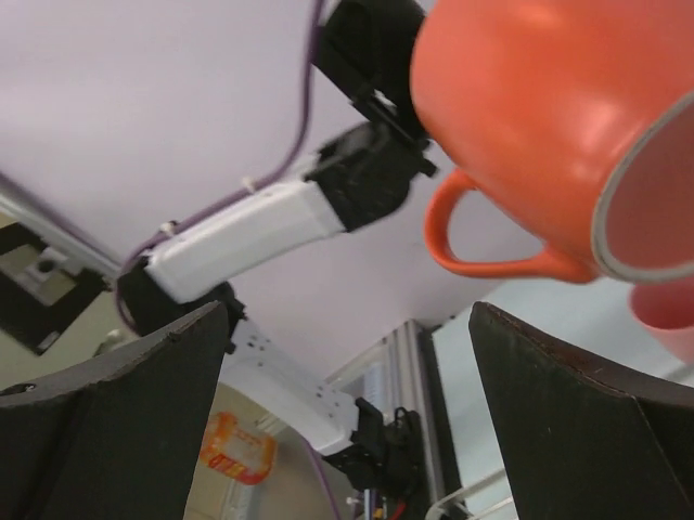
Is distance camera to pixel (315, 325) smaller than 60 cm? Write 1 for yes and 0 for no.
0
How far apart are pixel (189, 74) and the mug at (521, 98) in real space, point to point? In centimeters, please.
61.4 cm
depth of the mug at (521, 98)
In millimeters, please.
110 mm
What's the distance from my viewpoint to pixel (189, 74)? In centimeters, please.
60.7 cm
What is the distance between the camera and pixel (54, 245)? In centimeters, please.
75.8 cm
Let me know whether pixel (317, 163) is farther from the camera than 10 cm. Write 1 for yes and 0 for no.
1
